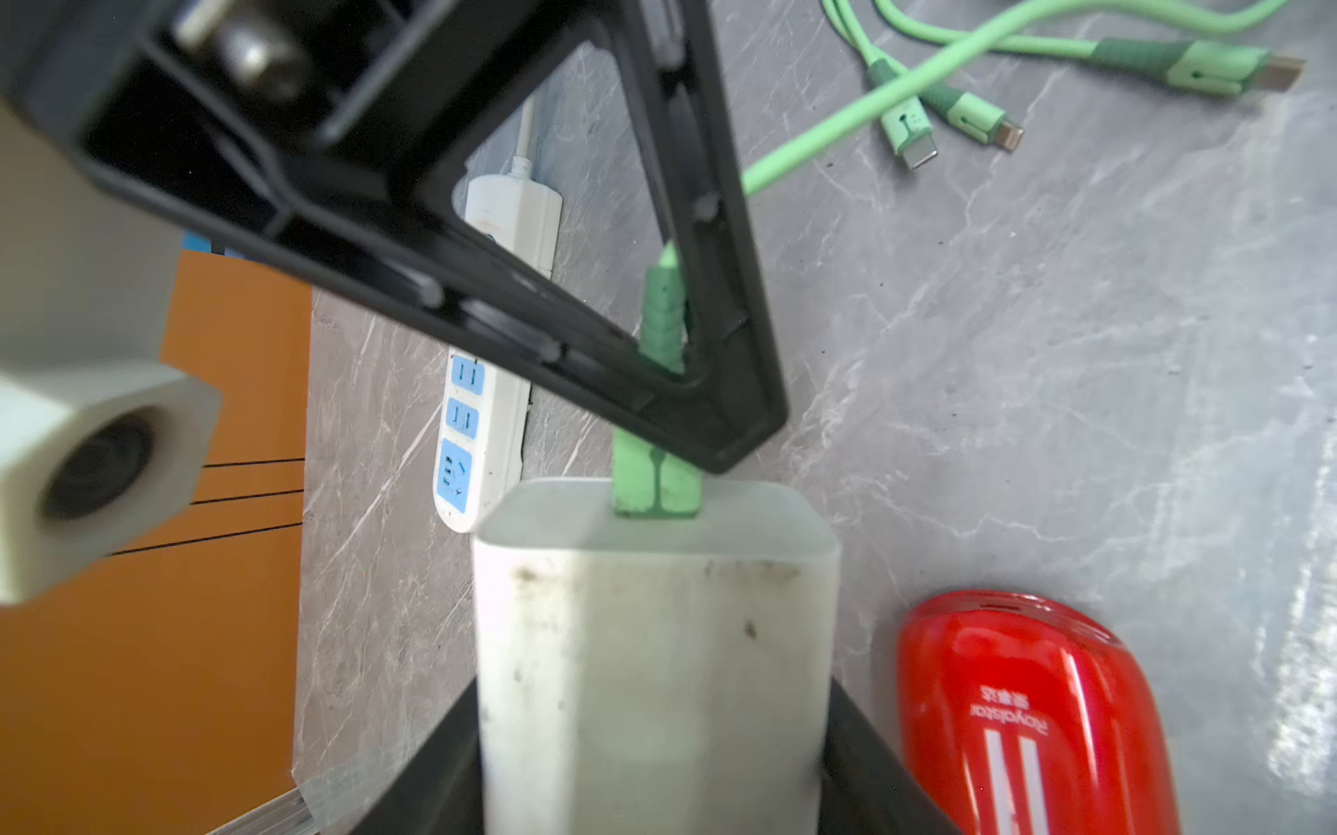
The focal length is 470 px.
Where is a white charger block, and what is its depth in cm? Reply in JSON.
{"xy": [657, 630], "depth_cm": 6.4}
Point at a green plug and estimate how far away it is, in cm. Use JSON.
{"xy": [1209, 67], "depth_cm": 11.3}
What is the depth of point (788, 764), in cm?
6.9
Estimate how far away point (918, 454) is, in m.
0.15
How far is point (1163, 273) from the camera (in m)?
0.12
